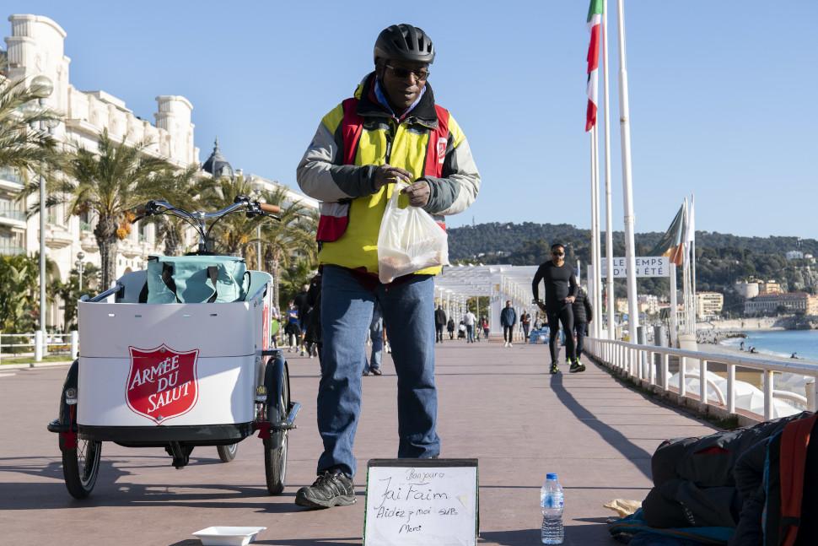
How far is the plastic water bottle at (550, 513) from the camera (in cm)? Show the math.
Endpoints: (552, 472), (552, 545)
Physical span ≈ 29.9 cm
Span in pixels = 545 − 472 = 73 px
Focal length ≈ 1090 px
Distance = focal length × physical span / span in pixels = 1090 × 29.9 / 73 = 446.5 cm
